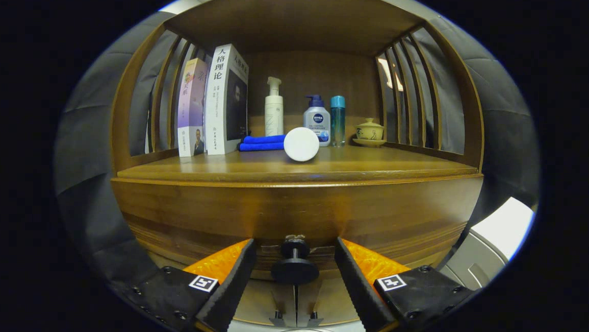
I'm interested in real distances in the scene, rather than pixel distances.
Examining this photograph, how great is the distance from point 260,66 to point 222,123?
1.060 ft

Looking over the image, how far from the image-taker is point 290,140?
0.545ft

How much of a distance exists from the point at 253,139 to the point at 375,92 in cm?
41.3

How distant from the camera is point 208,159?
0.713ft

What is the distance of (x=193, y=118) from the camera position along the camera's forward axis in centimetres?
26.6

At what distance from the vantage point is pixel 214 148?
0.272m

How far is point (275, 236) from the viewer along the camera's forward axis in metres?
0.134

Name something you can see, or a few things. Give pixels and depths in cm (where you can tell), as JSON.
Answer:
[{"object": "foam pump bottle", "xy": [273, 107], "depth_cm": 36.0}, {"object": "countertop", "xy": [365, 164]}, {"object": "lotion pump bottle", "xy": [316, 118], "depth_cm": 35.6}, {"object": "teal-capped bottle", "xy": [338, 118], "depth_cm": 36.8}, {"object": "lidded teacup", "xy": [370, 132], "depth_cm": 36.9}, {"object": "drawer knob", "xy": [295, 264], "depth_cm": 9.9}]

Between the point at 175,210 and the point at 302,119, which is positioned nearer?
the point at 175,210

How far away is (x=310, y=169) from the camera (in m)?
0.140

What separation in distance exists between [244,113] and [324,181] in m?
0.342

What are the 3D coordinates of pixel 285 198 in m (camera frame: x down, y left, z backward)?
(0.028, 0.007, -0.126)

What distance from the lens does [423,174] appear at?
0.411 feet

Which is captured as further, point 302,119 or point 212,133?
point 302,119

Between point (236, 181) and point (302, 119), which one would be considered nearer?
point (236, 181)

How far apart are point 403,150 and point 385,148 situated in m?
0.048

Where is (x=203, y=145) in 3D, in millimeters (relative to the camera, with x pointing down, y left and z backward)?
(-52, 190, -310)

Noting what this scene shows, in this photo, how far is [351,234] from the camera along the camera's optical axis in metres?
0.133
